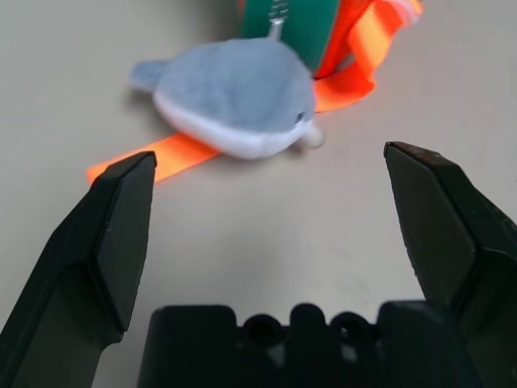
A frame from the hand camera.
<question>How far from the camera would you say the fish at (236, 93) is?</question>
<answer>about 20.9 centimeters</answer>
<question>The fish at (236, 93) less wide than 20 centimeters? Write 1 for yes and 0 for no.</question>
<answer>1</answer>
